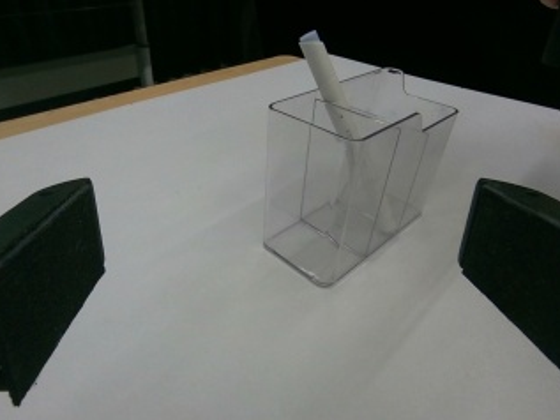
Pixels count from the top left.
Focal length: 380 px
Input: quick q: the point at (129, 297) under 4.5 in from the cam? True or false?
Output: false
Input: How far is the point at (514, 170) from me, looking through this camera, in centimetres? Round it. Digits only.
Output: 39
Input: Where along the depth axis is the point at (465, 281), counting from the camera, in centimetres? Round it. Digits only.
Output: 26
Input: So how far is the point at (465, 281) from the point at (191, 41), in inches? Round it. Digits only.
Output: 95
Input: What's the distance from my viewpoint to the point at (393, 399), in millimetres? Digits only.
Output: 188
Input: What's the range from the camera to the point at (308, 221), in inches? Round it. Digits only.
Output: 9
